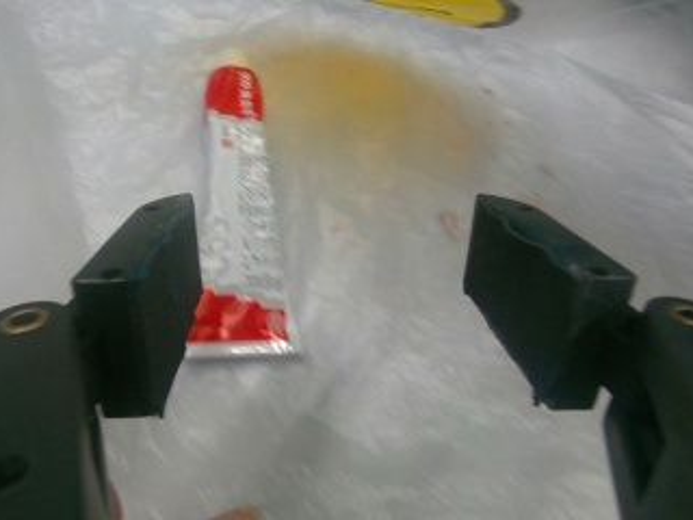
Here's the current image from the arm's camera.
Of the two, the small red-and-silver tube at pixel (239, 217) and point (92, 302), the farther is the small red-and-silver tube at pixel (239, 217).
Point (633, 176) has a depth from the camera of 22.8 centimetres.
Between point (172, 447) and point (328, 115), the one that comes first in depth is point (172, 447).
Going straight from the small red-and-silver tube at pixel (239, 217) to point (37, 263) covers 6.2 centimetres.
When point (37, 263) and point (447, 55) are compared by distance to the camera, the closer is point (37, 263).
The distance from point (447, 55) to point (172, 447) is 23.4 centimetres.
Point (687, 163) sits 24.1 centimetres from the camera.
